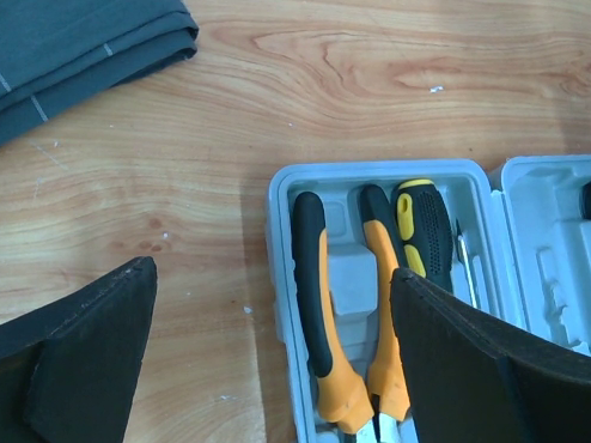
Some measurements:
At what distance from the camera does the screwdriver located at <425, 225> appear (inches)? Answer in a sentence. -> Seen from the camera, the screwdriver located at <425, 225> lies at a depth of 8.9 in.
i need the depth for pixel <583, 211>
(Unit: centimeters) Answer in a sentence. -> Relative to the camera, pixel <583, 211> sits at a depth of 28.4 cm.
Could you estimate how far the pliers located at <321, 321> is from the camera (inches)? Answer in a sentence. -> The camera is separated from the pliers located at <321, 321> by 7.9 in.
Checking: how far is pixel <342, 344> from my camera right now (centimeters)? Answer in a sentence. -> From the viewpoint of this photo, pixel <342, 344> is 21.9 cm away.
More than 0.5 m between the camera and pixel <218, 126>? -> Nope.
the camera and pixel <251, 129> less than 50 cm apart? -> Yep.
